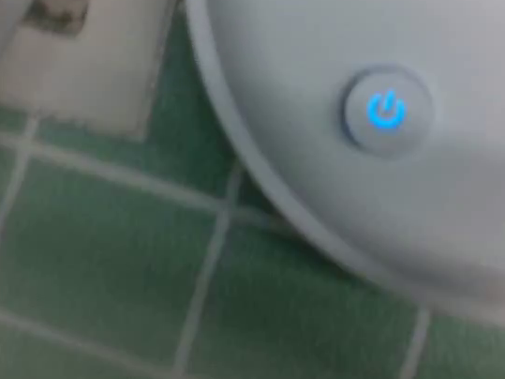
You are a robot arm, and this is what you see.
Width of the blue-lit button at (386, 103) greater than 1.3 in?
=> No.
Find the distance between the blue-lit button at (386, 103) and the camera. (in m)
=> The camera is 0.152 m from the blue-lit button at (386, 103).
